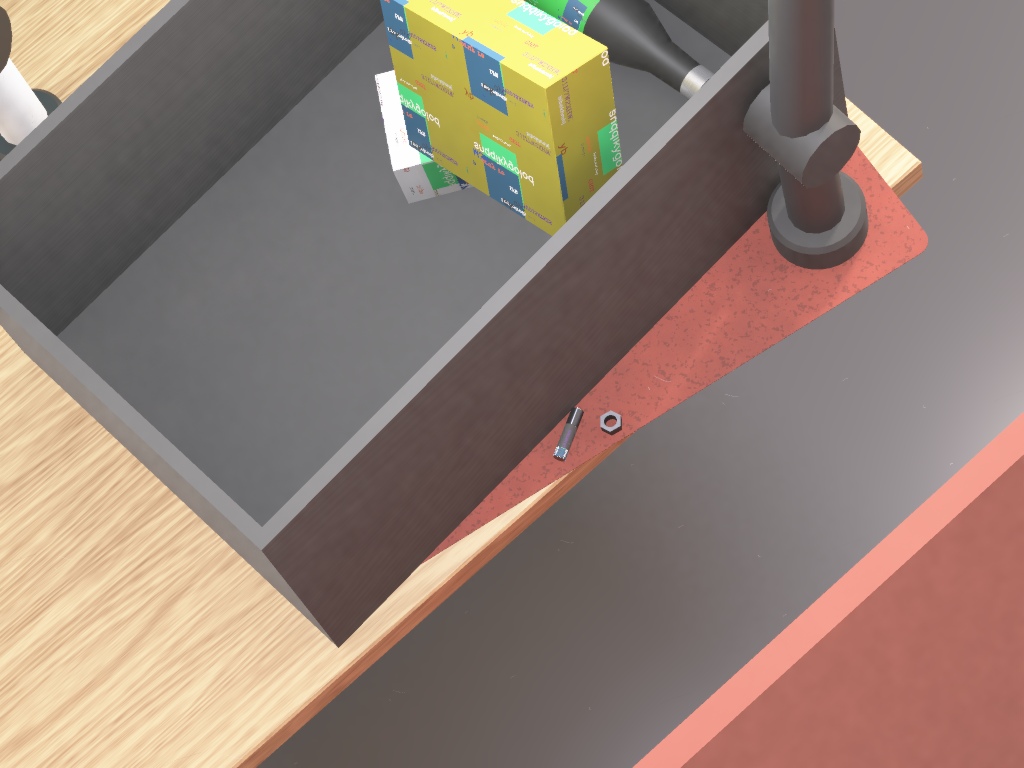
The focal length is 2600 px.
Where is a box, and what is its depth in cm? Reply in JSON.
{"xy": [506, 101], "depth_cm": 196.0}
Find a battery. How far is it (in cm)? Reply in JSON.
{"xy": [568, 434], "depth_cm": 207.1}
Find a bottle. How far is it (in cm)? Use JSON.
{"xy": [631, 38], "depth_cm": 216.0}
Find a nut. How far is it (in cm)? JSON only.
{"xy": [609, 417], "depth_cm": 207.7}
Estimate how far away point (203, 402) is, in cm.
215.5
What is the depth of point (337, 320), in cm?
216.3
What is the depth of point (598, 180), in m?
1.996
